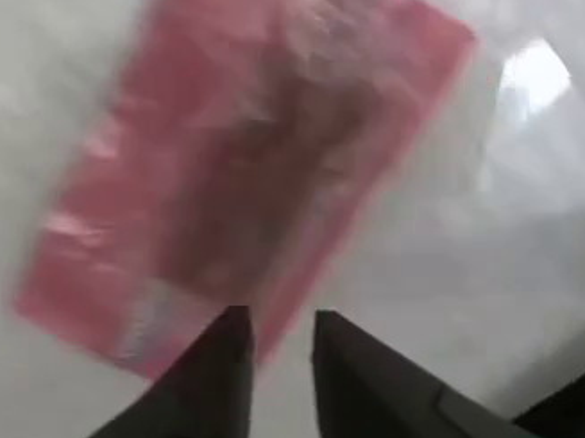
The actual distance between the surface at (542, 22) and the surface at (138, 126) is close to 3 inches.
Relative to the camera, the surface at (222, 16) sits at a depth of 5 inches.
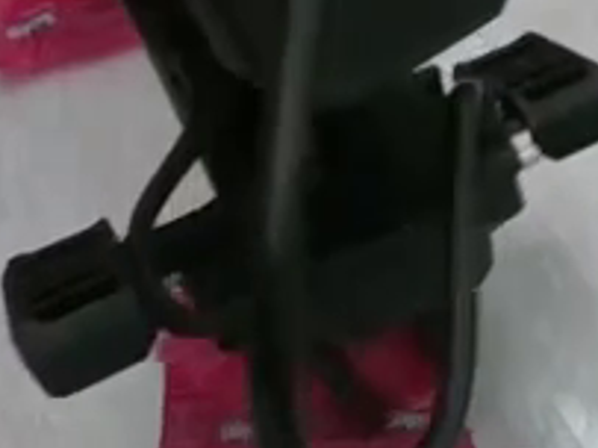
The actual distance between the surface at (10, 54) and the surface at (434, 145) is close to 12 inches.
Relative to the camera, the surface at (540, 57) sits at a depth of 12 inches.
